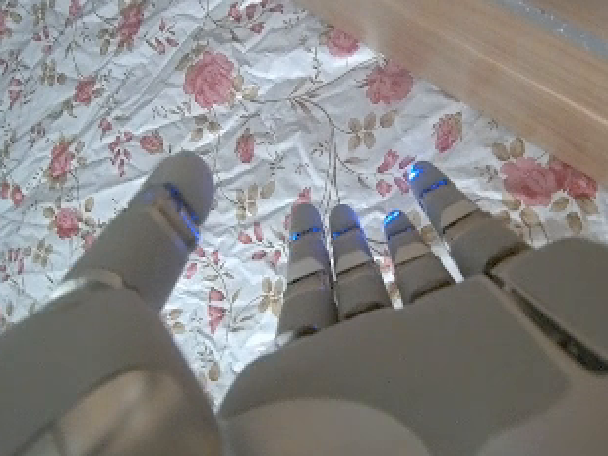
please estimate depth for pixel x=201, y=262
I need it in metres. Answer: The camera is 0.628m from pixel x=201, y=262.
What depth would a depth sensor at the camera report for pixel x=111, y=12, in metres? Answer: About 0.752m.
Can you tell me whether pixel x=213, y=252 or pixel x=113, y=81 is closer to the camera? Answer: The nearer one is pixel x=213, y=252.
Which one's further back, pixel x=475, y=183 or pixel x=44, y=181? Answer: Pixel x=44, y=181, it's more distant.
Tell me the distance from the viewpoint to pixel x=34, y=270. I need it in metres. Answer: Close to 0.777m.
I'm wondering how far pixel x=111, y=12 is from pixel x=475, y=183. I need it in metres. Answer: Just about 0.640m.
